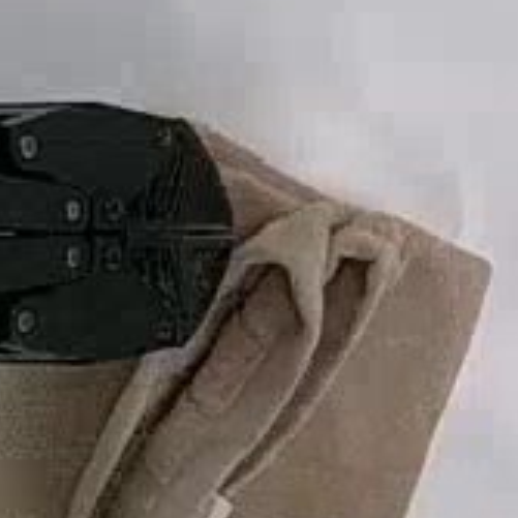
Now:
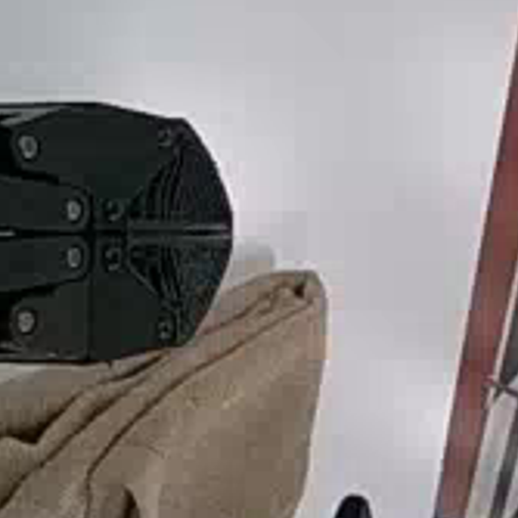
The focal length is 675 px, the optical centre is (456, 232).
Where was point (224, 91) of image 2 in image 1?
out of view
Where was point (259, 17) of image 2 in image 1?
out of view
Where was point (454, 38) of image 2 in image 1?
out of view
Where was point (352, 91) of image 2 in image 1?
out of view
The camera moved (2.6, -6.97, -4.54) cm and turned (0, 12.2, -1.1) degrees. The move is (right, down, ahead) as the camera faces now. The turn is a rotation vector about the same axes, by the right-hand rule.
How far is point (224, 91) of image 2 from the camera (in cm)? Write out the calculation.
Same point in image 1: out of view, so can't triangulate
Depth by eye ≈ 30.9 cm
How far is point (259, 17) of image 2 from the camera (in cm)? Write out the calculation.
Same point in image 1: out of view, so can't triangulate
Depth by eye ≈ 31.1 cm
